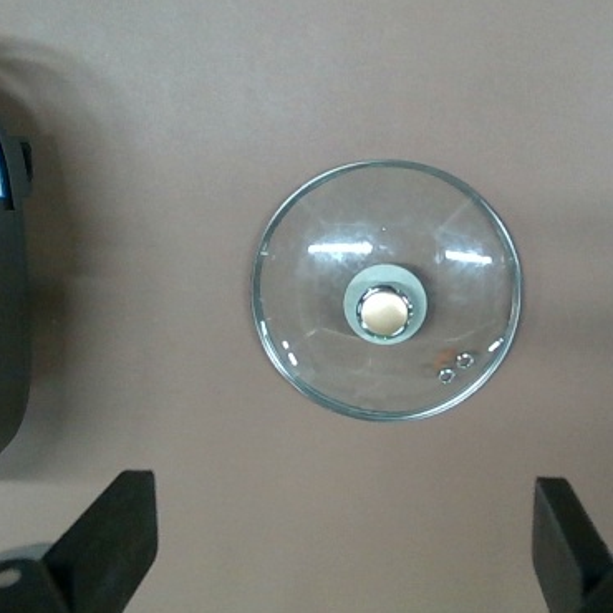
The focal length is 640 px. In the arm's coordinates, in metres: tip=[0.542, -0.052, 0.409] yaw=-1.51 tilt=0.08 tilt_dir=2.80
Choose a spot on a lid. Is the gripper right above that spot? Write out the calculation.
Lid: at (386, 277)
Where the gripper would land: (388, 268)
Error right in the picture ≈ -0.001 m
Error up in the picture ≈ -0.007 m
Picture right, in the arm's axes = (cos(yaw), sin(yaw)) = (cos(-1.51), sin(-1.51)) = (0.061, -0.998)
Picture up, in the arm's axes = (-sin(yaw), cos(yaw)) = (0.998, 0.061)
Move = error right · picture right + error up · picture up = -0.001 · (0.061, -0.998) + (-0.007) · (0.998, 0.061) = (-0.007, 0.001) m
Target = tip + move = (0.542, -0.052) + (-0.007, 0.001) = (0.535, -0.051) m
Length of the move = √((-0.007)² + 0.001²) = 0.007 m
Lined up (within 0.02 m)? 0.007 < 0.02, so yes
